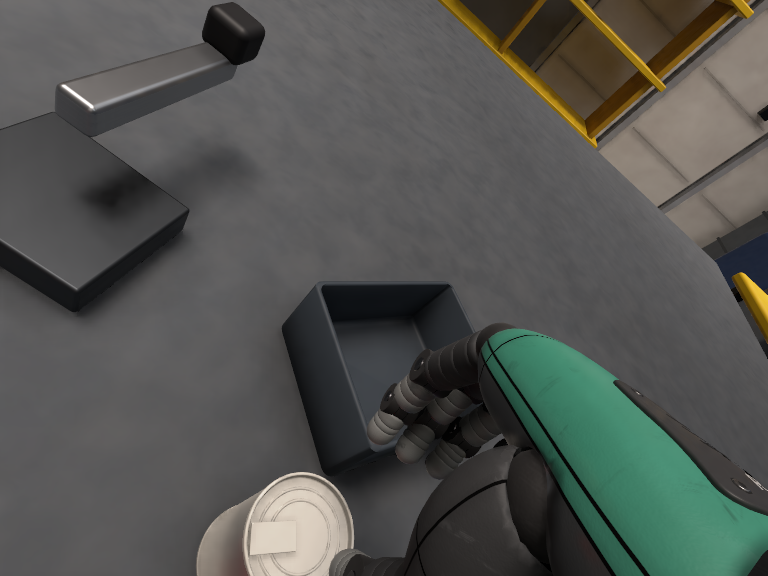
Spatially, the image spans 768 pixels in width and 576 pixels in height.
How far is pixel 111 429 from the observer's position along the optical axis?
0.272 m

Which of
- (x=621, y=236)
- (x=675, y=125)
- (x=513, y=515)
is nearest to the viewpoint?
(x=513, y=515)

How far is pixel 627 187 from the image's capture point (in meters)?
1.607

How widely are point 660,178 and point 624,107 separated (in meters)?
1.191

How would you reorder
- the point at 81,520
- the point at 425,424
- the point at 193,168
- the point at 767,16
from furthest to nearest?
the point at 767,16 > the point at 193,168 > the point at 81,520 > the point at 425,424

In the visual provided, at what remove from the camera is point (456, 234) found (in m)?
0.666

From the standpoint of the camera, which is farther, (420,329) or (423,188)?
(423,188)

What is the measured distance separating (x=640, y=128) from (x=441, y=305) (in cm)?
449.8

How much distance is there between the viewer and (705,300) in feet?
4.381

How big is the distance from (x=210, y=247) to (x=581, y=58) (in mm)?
4386

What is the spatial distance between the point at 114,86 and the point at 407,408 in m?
0.282

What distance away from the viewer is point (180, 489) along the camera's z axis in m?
0.276

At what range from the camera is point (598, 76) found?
381.2 cm

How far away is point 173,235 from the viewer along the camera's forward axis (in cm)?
37.0

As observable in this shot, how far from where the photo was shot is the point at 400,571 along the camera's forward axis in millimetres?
111

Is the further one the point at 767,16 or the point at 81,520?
the point at 767,16

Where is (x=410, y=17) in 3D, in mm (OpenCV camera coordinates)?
(76, -771, 1195)

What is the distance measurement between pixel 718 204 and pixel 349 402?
519.3 cm

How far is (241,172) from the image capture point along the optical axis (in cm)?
46.9

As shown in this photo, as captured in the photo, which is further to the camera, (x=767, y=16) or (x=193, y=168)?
(x=767, y=16)

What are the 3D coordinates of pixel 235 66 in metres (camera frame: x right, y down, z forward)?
(-0.136, -0.202, 0.383)

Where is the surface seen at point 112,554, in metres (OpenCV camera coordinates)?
(-0.156, 0.153, 0.241)

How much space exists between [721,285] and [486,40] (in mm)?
2704
